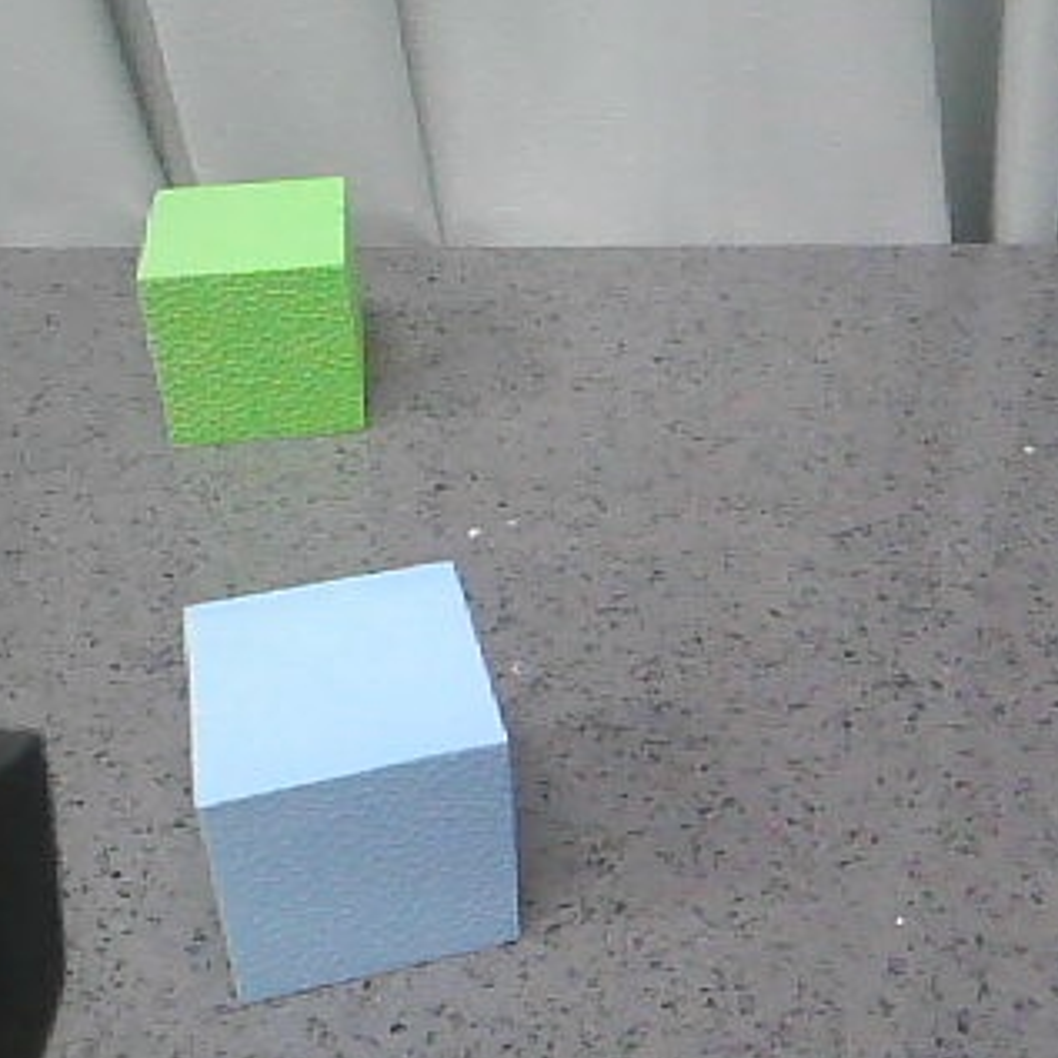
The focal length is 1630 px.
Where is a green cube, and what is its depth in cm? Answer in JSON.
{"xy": [248, 265], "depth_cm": 48.8}
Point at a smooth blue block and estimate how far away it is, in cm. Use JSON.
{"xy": [355, 775], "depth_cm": 31.8}
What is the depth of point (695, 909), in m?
0.363
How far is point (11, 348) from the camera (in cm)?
57.0
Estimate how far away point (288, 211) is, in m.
0.517
